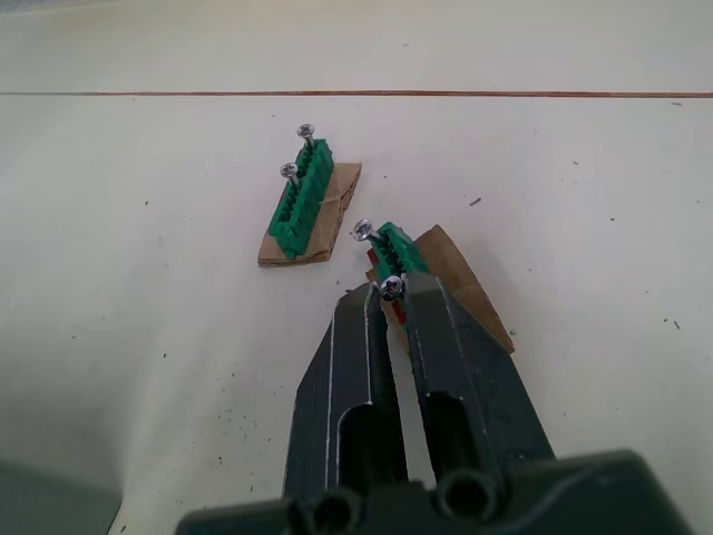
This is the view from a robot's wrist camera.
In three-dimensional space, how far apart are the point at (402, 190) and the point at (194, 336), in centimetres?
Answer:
My estimate is 9.4 cm.
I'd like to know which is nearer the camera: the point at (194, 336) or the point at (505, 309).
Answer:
That's the point at (505, 309).
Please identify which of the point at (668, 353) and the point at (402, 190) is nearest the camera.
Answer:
Pretty sure it's the point at (668, 353).
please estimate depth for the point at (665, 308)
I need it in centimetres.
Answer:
Around 12.2 cm.
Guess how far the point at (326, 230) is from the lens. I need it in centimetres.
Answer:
Approximately 16.3 cm.
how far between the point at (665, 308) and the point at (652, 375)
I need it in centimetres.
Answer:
Roughly 2.2 cm in a straight line.
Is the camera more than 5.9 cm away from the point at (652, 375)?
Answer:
yes
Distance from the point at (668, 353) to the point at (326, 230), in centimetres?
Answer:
It comes to 11.2 cm.
